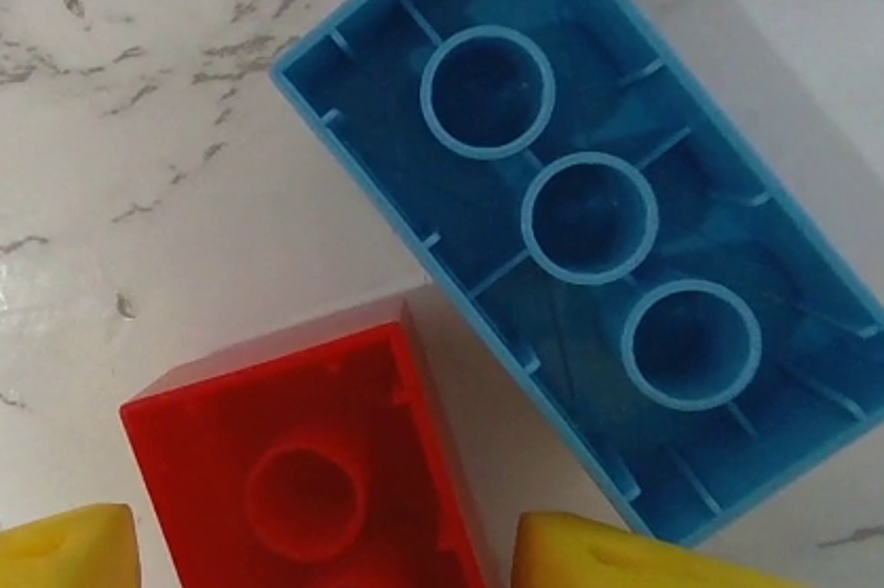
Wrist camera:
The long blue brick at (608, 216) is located 4.8 cm from the end effector's fingertips.
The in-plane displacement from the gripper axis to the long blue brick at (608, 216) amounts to 2.9 cm to the right and 3.7 cm up.
